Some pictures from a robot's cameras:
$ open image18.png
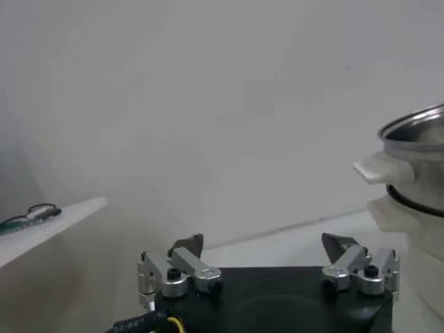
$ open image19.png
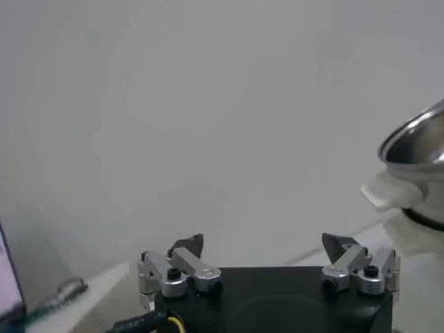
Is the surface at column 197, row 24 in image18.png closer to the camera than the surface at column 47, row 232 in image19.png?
Yes.
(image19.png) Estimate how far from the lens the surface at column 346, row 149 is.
24.8 inches.
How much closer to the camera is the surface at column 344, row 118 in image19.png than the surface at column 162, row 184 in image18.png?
4.1 inches.
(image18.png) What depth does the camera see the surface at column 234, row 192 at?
27.7 inches.
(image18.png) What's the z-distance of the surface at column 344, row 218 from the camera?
25.9 inches.
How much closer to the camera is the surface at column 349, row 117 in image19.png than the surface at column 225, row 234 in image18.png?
4.4 inches.
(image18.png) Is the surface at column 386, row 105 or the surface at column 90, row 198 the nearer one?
The surface at column 386, row 105.
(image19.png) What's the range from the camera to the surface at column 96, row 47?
27.0 inches.
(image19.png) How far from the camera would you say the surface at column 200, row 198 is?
27.6 inches.
